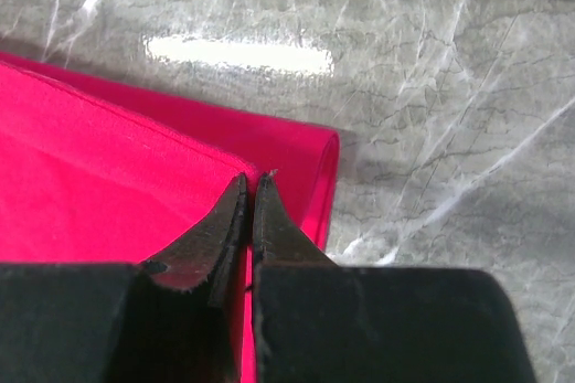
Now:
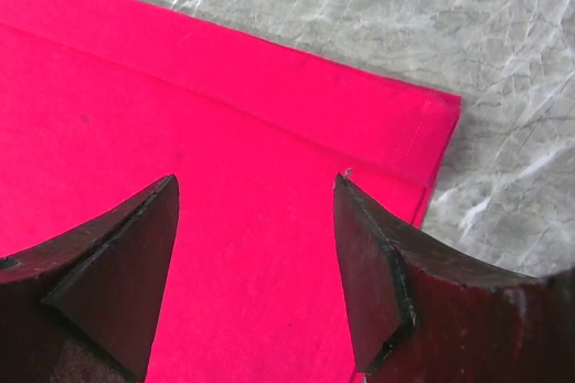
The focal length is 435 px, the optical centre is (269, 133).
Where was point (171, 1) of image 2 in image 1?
[44, 45]
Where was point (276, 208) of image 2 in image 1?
hidden
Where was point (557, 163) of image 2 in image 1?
[465, 206]
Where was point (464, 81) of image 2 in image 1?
[355, 116]
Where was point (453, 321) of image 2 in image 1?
on the gripper
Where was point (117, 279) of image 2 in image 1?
on the gripper
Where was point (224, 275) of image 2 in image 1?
hidden
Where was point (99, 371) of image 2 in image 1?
on the gripper
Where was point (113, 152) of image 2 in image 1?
[14, 216]
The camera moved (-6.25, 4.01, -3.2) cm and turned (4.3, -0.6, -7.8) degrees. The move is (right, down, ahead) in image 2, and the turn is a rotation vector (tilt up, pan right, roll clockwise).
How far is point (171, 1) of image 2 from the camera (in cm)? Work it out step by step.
Match in image 1: (44, 45)
Lens distortion: small
Without the rotation = (44, 45) rotated by (-4.3, 0.6, 7.8) degrees = (64, 50)
Parallax in x = 64 - 171 = -107 px
Pixels from centre = 64 - 269 = -205 px
Depth = (focal length * move right - pixels from centre * move ahead) / parallax = (435 * (-6.25) - (-205) * (-3.2)) / (-107) = (-2718.75 - 656) / (-107) = -3374.75 / (-107) = 31.5 cm
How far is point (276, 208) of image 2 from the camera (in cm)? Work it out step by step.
Match in image 1: hidden, so can't triangulate
Depth: about 26.7 cm
